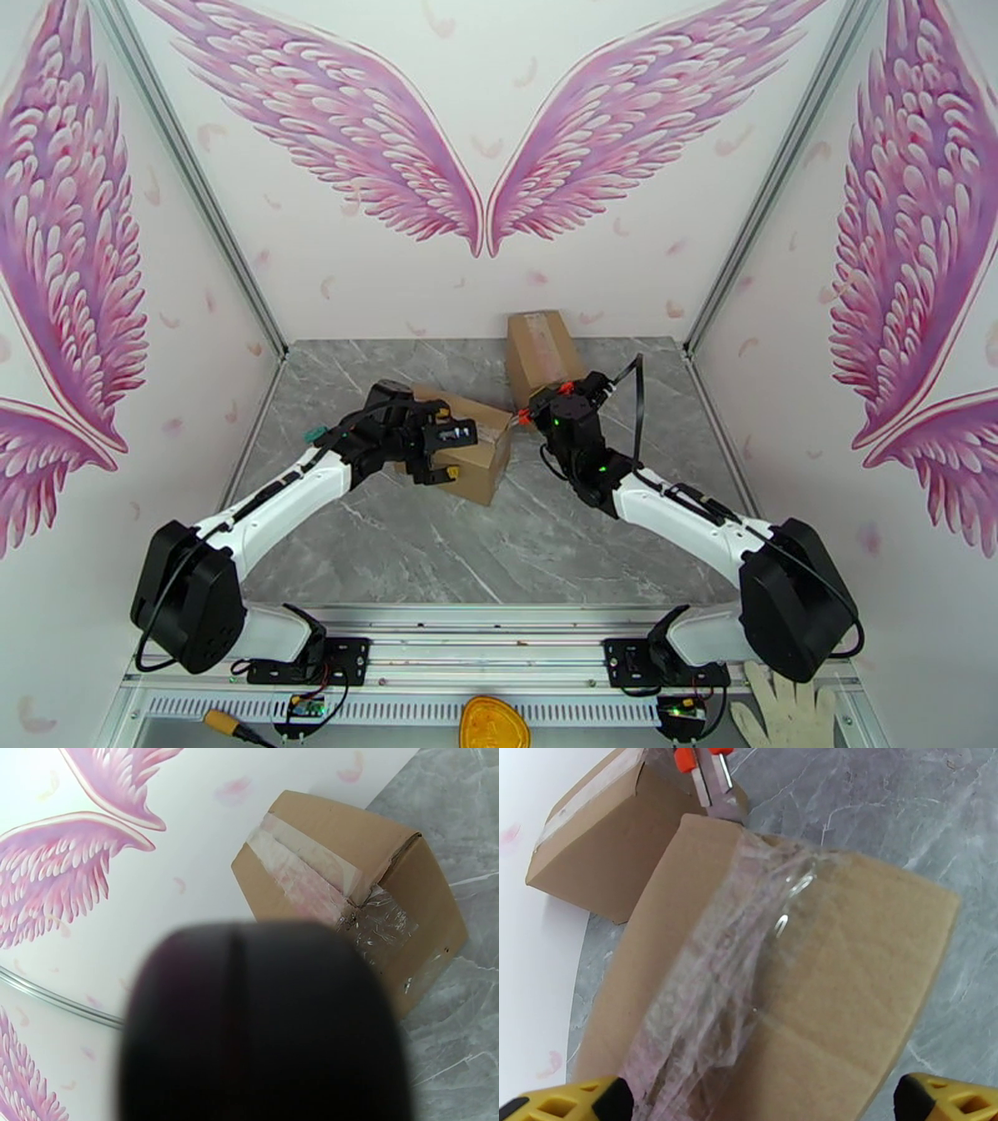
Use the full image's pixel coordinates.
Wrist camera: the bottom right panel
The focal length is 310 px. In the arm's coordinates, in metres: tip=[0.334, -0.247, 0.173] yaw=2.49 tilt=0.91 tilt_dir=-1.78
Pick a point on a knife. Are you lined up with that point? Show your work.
Knife: at (706, 756)
Spot straight below the gripper: (866, 1059)
Offset right in the picture ≈ -0.018 m
Offset up in the picture ≈ 0.132 m
Picture right, in the arm's axes = (cos(yaw), sin(yaw)) = (cos(2.49), sin(2.49)) = (-0.795, 0.606)
Picture up, in the arm's axes = (-sin(yaw), cos(yaw)) = (-0.606, -0.795)
Move = offset right * picture right + offset up * picture up = -0.018 * (-0.795, 0.606) + 0.132 * (-0.606, -0.795) = (-0.066, -0.116) m
Target = tip + move = (0.334, -0.247) + (-0.066, -0.116) = (0.268, -0.363) m
Distance to move = sqrt((-0.066)^2 + (-0.116)^2) = 0.133 m
Lined up (within 0.02 m)? 0.133 >= 0.02, so no
